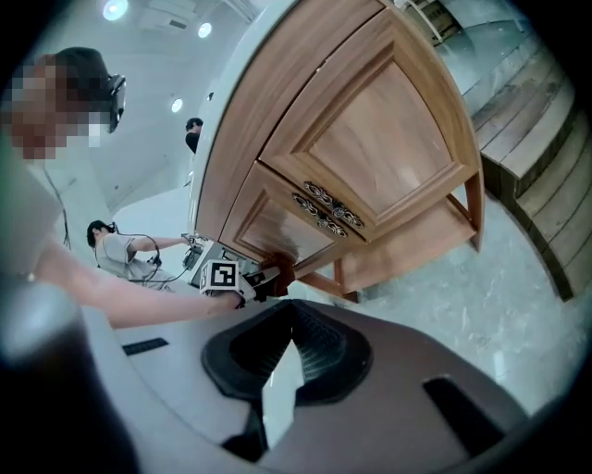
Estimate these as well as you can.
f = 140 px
Distance between the surface at (356, 131) and the surface at (180, 212) please
Tell me briefly. 411.6 cm
Estimate the camera's range to the surface at (356, 131). Answer in a sentence. It's 14.6 cm away.
The surface at (180, 212) and the surface at (285, 106): which is further from the camera? Tell me briefly. Probably the surface at (180, 212).
Give the depth of the surface at (357, 295) relative to the camera. Tell me briefly. Depth: 60.1 cm.
what is distance between the surface at (313, 139) and the surface at (285, 106)
Tell me briefly. Looks like 5.4 cm.
Is it more than 50 cm from the camera to the surface at (257, 278)? No
